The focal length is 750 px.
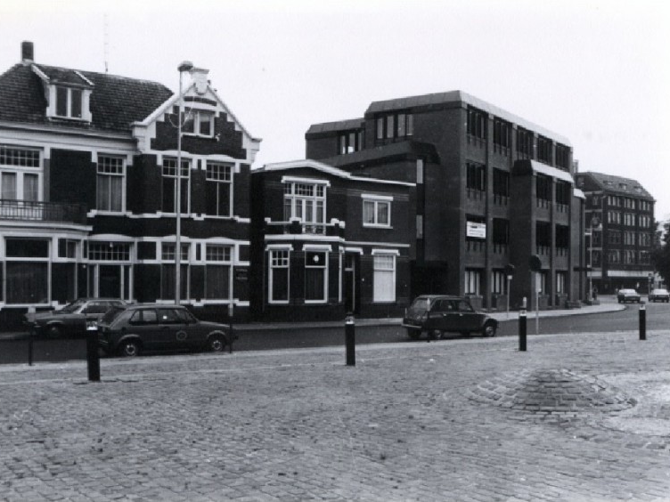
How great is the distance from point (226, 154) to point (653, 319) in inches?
964

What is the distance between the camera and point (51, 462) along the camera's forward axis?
24.2ft

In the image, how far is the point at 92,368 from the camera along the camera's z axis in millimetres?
13558

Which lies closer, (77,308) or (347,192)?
(77,308)

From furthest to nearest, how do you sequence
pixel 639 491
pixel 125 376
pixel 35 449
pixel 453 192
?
1. pixel 453 192
2. pixel 125 376
3. pixel 35 449
4. pixel 639 491

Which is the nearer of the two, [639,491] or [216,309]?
[639,491]

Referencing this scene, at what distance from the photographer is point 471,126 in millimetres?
52050

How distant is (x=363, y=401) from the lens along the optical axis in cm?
1129

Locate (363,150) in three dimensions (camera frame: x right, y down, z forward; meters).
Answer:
(2.01, -6.94, 51.89)

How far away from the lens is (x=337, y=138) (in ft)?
211

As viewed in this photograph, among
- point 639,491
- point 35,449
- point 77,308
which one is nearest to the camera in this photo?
point 639,491

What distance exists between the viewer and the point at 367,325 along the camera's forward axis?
119ft

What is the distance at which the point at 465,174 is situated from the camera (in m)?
51.0

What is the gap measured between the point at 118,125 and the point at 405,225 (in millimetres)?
17336

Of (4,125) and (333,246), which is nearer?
(4,125)

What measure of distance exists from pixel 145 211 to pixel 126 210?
924 mm

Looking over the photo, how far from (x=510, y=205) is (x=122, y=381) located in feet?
156

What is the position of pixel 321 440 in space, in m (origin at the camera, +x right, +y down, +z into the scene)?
(-0.16, 2.16, 8.53)

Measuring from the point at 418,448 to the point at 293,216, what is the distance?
2979 centimetres

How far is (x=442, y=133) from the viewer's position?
51.0 m

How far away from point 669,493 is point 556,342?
735 inches

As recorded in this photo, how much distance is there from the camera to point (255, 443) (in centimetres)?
831

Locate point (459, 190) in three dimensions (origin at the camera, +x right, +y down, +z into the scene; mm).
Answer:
(8351, -4101, 50384)
